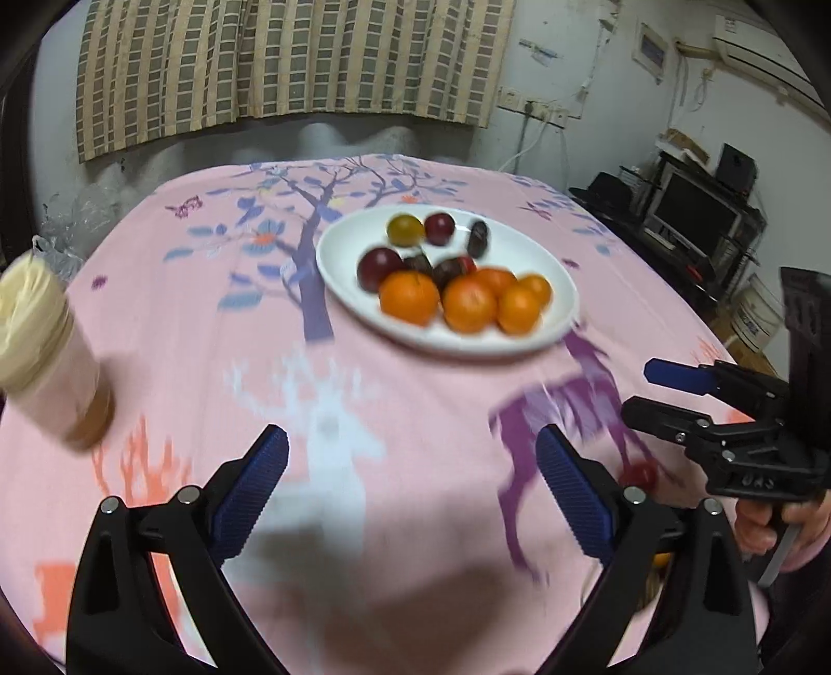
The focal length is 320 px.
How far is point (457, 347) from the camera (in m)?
0.210
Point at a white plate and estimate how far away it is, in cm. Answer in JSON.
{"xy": [344, 242], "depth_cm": 31.3}
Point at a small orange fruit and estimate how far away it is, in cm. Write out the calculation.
Location: (408, 296)
Endpoints: (380, 285), (437, 306)
Span in pixels = √((437 − 380)² + (306 − 285)²) = 61 px
Physical span ≈ 4.5 cm
Depth = focal length × physical span / span in pixels = 320 × 4.5 / 61 = 23.6 cm
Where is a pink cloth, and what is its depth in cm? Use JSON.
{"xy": [408, 542], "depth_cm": 14.5}
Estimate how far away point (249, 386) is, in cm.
19.5
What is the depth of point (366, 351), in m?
0.233
